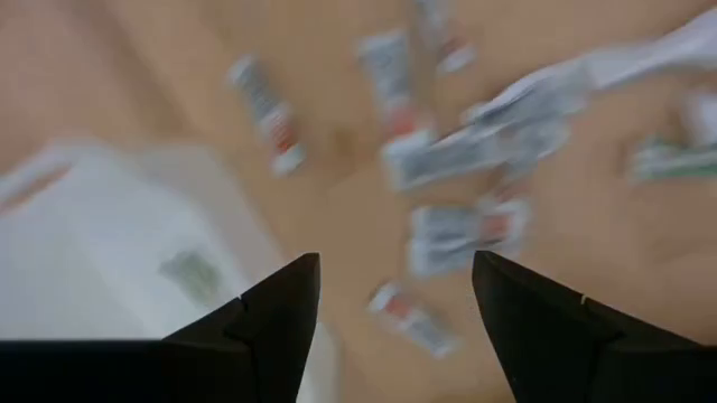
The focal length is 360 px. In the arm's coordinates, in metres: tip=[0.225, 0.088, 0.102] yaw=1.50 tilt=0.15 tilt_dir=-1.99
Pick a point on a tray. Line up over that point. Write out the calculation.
Tray: pixel (101, 258)
Going straight down, the gripper lands at: (404, 180)
Gap right in the image ≈ -0.200 m
Gap up in the image ≈ -0.059 m
Image right, in the arm's axes = (cos(yaw), sin(yaw)) = (cos(1.50), sin(1.50)) = (0.071, 0.997)
Image up, in the arm's axes = (-sin(yaw), cos(yaw)) = (-0.997, 0.071)
Move = gap right * image right + gap up * image up = -0.200 * (0.071, 0.997) + (-0.059) * (-0.997, 0.071) = (0.045, -0.204) m
New position = tip + move = (0.225, 0.088) + (0.045, -0.204) = (0.270, -0.116) m
Distance to move = sqrt(0.045^2 + (-0.204)^2) = 0.209 m
Already lined up (within 0.02 m)? 0.209 >= 0.02, so no
